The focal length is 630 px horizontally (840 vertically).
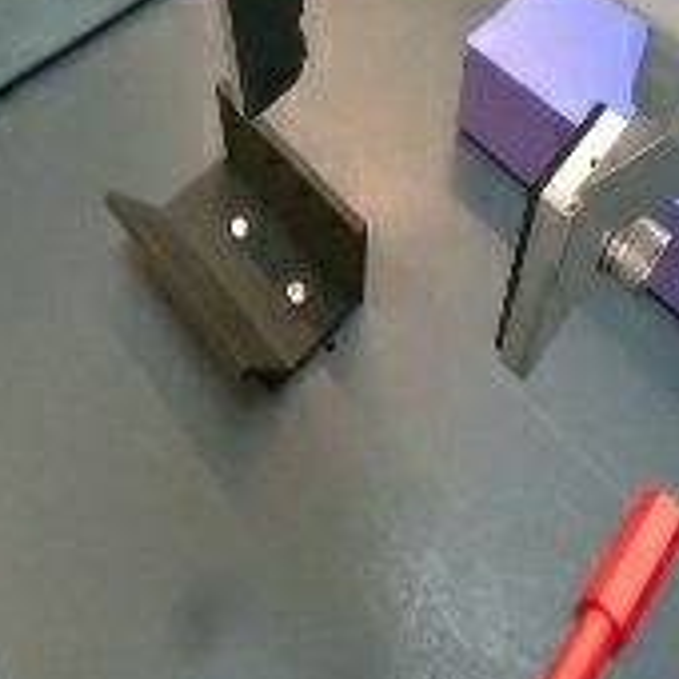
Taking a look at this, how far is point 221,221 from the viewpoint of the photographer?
1.229 ft

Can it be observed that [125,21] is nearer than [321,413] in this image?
No

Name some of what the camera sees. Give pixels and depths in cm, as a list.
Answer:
- fixture (245, 265): 36.0 cm
- board (521, 61): 36.0 cm

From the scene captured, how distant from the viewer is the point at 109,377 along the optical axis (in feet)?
1.112

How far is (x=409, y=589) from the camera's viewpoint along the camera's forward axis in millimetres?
290

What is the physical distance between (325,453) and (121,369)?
118 mm

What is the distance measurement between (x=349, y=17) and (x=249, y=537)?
1.004 ft

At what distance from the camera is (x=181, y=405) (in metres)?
0.331

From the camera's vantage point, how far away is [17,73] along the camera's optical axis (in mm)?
432

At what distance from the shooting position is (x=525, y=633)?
280 mm

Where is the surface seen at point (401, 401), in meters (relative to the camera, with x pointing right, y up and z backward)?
(0.033, -0.024, -0.330)

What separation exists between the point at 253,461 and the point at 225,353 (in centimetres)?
4.6

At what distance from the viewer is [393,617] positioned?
11.21 inches

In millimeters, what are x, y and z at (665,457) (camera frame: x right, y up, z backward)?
(166, -45, -314)

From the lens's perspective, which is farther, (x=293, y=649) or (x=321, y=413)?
(x=321, y=413)

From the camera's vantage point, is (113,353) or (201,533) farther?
(113,353)

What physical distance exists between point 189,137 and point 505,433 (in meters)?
0.249

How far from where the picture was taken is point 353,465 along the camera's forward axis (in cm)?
31.6
